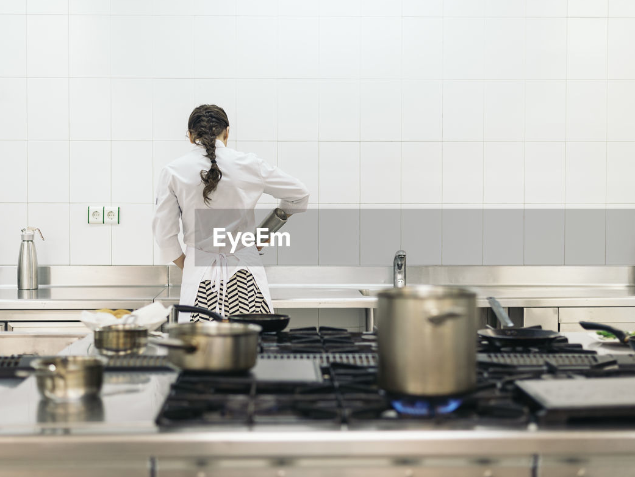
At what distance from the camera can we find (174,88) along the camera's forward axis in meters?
3.28

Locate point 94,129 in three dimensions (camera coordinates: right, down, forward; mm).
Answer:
(-1152, -565, 3276)

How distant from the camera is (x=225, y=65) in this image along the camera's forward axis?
329 centimetres

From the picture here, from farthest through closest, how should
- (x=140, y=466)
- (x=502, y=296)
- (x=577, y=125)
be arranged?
(x=577, y=125), (x=502, y=296), (x=140, y=466)

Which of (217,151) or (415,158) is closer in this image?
(217,151)

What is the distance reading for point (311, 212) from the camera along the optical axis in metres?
3.35

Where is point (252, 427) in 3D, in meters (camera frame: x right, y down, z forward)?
(-0.09, 0.26, 0.87)

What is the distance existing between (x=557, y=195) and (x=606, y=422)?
106 inches

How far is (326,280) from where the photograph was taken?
10.9 feet

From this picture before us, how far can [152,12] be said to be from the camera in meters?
3.27

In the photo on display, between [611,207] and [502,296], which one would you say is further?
[611,207]

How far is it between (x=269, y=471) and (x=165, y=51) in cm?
282

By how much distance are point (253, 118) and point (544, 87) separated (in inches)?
60.9

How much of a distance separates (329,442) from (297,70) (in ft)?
8.93

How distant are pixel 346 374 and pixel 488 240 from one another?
7.92ft

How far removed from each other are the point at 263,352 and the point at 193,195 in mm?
1103

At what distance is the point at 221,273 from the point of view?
2.41 meters

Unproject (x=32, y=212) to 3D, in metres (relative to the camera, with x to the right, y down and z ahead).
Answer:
(-1.48, -0.13, 3.27)

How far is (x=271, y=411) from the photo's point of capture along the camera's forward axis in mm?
917

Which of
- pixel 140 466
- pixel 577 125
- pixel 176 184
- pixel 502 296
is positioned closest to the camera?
pixel 140 466

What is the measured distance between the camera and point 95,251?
3.29m

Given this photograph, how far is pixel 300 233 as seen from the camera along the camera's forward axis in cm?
336

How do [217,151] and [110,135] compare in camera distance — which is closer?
[217,151]
